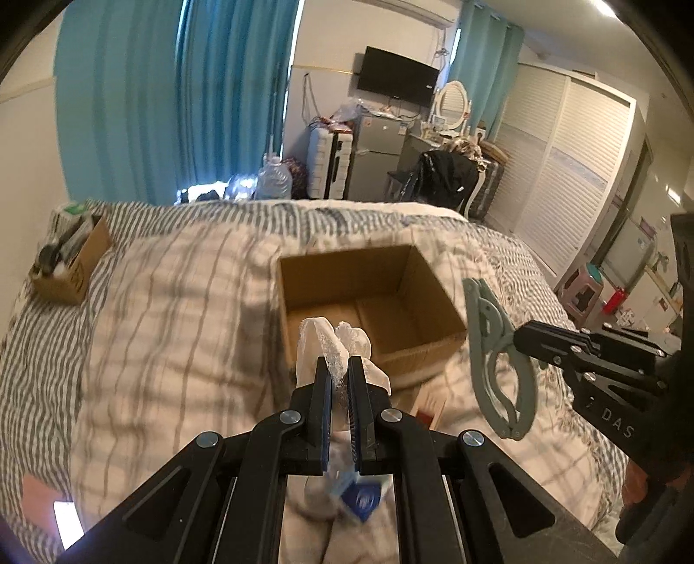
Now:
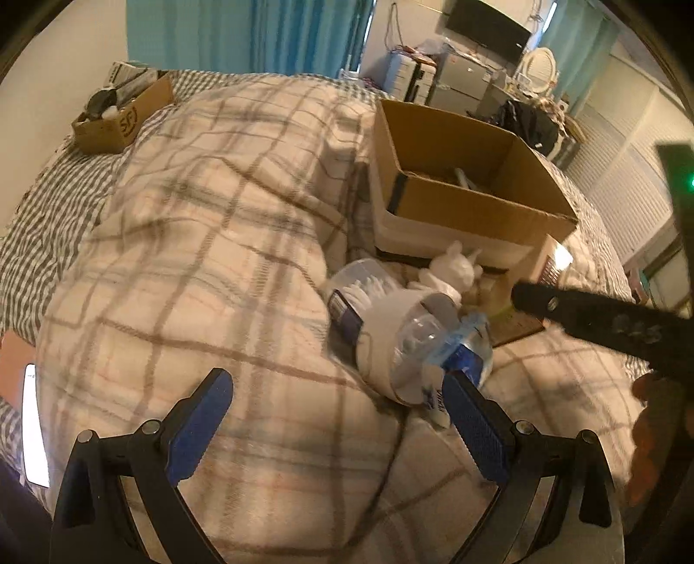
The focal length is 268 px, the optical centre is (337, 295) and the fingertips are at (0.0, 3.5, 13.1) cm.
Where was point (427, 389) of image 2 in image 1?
[338, 508]
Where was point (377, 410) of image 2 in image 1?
[307, 524]
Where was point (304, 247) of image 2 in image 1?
[239, 423]
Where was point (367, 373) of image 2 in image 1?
[297, 502]
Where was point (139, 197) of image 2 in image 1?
[117, 398]
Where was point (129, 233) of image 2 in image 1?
[118, 428]
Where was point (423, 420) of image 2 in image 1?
[342, 525]
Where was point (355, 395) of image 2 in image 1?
[289, 521]
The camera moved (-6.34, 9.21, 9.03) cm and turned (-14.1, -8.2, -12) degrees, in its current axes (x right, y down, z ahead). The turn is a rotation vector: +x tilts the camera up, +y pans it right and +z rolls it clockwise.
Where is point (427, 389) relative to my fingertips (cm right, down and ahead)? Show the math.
Same point in image 1: (338, 508)
Lens distortion: too large to triangulate
Depth by eye ≈ 16.0 cm
Right of the camera ≈ 5.8 cm
Down from the camera ≈ 6.1 cm
From the fingertips = (right, down, depth) - fingertips = (5.8, 6.1, 16.0) - (0.0, 3.5, 13.1) = (5.8, 2.6, 2.9) cm
Would closing now pinch that exact spot? no
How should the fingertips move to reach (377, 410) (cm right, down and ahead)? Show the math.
Same point in image 1: (307, 524)
Lens distortion: too large to triangulate
Depth by eye ≈ 15.2 cm
Right of the camera ≈ 2.4 cm
Down from the camera ≈ 7.0 cm
From the fingertips = (right, down, depth) - fingertips = (2.4, 7.0, 15.2) - (0.0, 3.5, 13.1) = (2.4, 3.5, 2.1) cm
Would closing now pinch that exact spot? no
